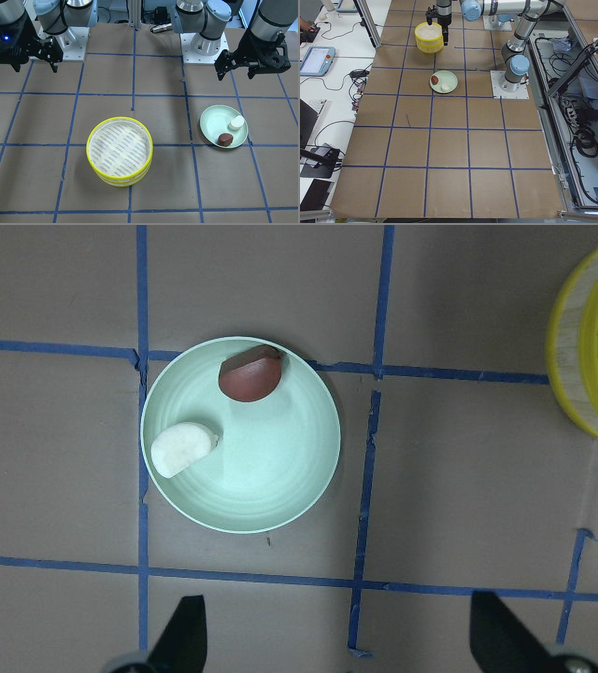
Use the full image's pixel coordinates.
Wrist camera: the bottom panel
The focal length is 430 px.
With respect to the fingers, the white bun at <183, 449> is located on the left.
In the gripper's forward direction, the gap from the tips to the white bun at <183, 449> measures 256 mm.
